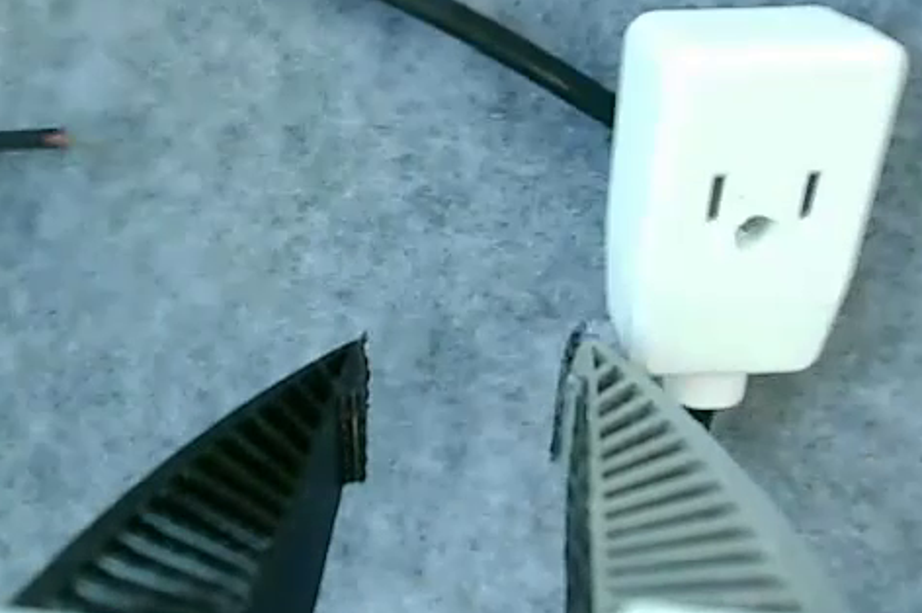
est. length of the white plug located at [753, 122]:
6 cm.
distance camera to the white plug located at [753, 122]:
11 cm.
